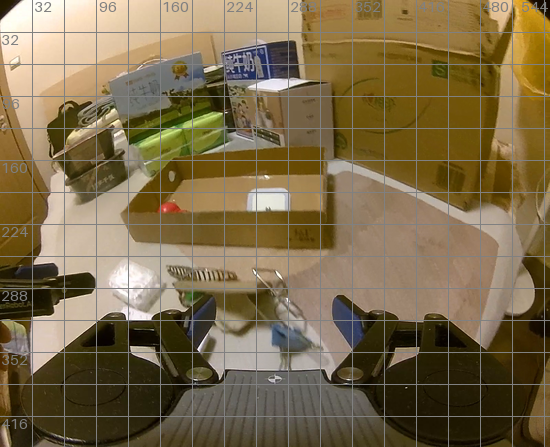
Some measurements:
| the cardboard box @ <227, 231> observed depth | 14.0 inches |
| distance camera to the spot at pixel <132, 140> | 23.2 inches |
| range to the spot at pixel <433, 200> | 15.9 inches |
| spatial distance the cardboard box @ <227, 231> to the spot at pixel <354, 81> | 14.4 inches |
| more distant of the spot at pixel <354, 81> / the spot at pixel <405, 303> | the spot at pixel <354, 81> |
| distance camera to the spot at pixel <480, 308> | 9.2 inches |
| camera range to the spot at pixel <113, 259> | 15.4 inches |
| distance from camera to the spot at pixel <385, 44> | 12.2 inches |
